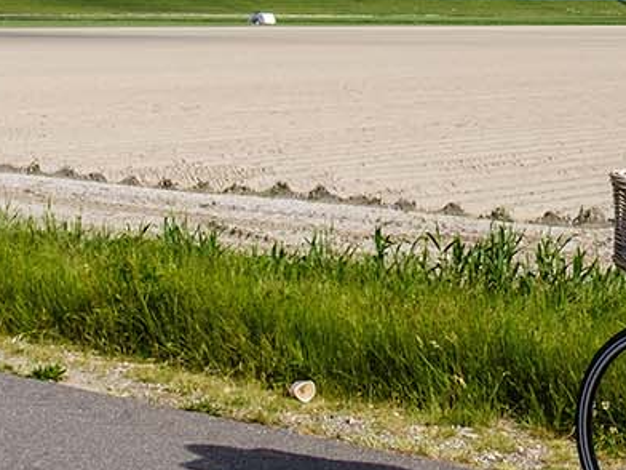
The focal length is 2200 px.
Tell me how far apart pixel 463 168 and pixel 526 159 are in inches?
48.7

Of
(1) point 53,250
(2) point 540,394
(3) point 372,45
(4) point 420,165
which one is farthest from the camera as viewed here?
(3) point 372,45

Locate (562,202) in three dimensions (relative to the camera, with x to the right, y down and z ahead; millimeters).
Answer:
(1906, -254, 16829)

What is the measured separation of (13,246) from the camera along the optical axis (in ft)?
38.5

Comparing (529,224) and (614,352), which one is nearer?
(614,352)

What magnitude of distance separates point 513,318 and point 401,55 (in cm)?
4917

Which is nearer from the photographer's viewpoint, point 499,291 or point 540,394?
point 540,394

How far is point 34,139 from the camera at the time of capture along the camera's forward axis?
25.2 m

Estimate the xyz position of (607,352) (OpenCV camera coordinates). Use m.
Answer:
(0.82, 0.33, 6.10)

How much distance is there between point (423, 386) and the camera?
8.28 meters

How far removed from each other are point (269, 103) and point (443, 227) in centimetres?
1834

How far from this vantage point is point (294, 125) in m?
27.1

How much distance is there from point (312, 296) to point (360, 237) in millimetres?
4729

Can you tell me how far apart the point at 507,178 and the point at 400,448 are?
38.5 feet

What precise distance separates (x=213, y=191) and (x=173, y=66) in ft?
101

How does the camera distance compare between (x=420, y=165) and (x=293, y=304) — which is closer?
(x=293, y=304)

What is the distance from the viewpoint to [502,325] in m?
8.52

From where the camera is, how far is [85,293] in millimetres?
10226

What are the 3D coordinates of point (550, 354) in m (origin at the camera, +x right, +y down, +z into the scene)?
(0.87, 0.44, 8.07)

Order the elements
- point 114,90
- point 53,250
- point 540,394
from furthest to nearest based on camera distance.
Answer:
point 114,90 → point 53,250 → point 540,394

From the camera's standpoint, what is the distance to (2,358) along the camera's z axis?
9.67 meters

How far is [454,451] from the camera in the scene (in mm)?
7472

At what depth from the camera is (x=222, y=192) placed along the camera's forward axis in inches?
709
